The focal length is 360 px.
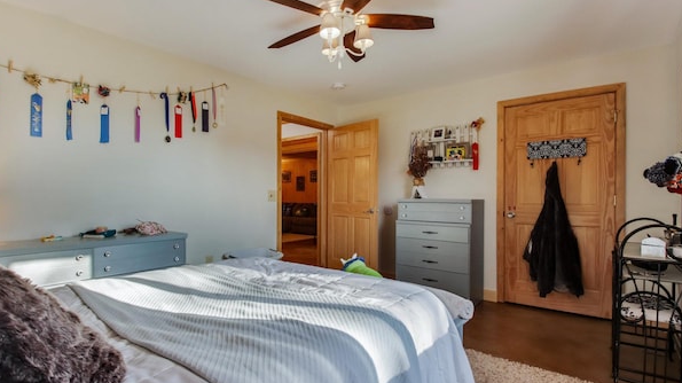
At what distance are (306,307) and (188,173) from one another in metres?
2.45

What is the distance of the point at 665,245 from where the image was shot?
1.92 meters

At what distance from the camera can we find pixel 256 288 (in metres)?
1.47

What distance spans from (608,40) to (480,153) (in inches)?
54.1

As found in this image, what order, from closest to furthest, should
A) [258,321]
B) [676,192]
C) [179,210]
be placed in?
1. [258,321]
2. [676,192]
3. [179,210]

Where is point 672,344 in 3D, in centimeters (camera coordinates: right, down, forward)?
(221, 102, 239)

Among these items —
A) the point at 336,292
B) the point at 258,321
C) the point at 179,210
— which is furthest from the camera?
the point at 179,210

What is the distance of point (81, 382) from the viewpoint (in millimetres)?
672

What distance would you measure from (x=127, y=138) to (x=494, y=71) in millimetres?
3388

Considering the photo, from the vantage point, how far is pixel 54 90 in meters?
2.47

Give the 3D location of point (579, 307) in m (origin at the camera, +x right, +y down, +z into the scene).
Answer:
(2.17, 1.06, 3.25)

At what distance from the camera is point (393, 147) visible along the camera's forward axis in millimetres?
4470

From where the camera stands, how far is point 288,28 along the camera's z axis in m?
2.65

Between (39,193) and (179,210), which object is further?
(179,210)

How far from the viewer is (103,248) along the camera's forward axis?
90.4 inches

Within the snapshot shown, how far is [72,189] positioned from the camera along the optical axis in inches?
100

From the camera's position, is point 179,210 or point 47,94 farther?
point 179,210

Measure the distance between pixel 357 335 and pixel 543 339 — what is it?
7.64 feet

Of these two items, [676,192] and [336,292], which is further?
[676,192]

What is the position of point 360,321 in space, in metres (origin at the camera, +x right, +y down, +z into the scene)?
(0.06, 0.40, 1.09)

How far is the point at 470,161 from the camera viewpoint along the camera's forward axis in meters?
3.84

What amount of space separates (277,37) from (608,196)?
10.2 feet

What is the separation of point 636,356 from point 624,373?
0.35m
